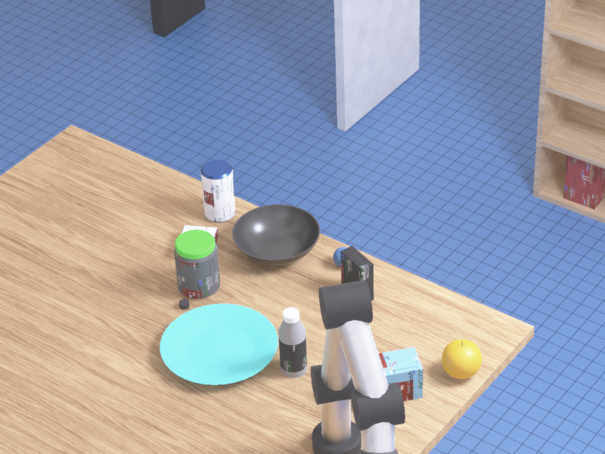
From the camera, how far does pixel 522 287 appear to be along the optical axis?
184.52 inches

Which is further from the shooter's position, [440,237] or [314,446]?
[440,237]

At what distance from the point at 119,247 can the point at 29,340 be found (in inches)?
12.51

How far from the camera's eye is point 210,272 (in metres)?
3.312

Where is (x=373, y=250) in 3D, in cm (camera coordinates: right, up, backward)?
(20.7, -6.9, -483.5)

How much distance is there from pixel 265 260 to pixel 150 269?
9.62 inches

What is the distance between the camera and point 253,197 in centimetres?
505.1

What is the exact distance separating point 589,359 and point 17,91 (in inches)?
85.46

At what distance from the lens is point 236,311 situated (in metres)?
3.290

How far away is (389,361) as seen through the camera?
10.109 feet

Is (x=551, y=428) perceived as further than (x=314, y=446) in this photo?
Yes

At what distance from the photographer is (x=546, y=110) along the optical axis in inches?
189.47

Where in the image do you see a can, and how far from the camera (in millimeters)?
(218, 191), 3479 millimeters

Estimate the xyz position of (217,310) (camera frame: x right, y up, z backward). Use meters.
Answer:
(-0.168, -0.165, -3.294)

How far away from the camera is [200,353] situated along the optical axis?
10.562 feet

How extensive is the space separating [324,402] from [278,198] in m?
2.179

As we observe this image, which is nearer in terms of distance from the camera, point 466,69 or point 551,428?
point 551,428

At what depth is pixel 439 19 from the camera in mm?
5790

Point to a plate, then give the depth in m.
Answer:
(218, 343), 3.239 m
